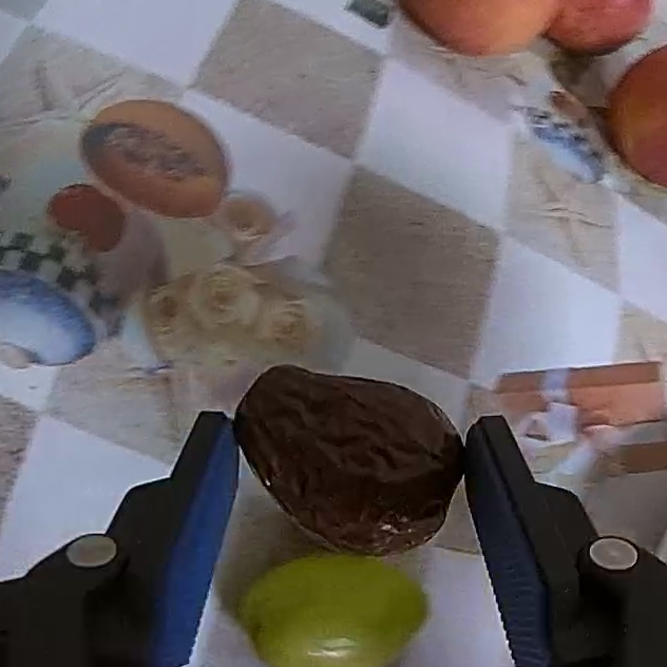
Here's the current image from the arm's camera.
the dark brown wrinkled fruit located at (359, 461) est. width = 0.041 metres
